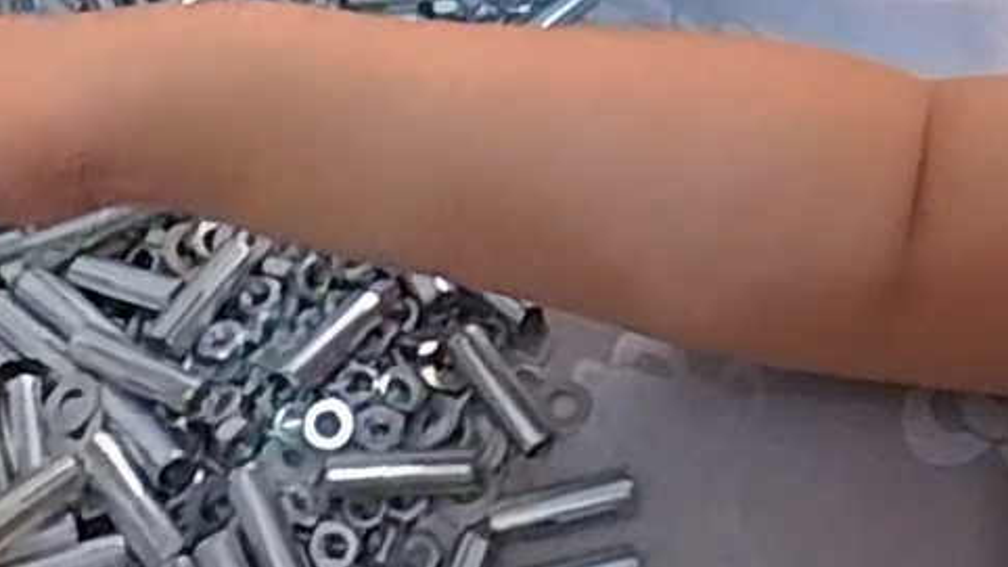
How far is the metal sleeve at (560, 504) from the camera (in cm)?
33.9
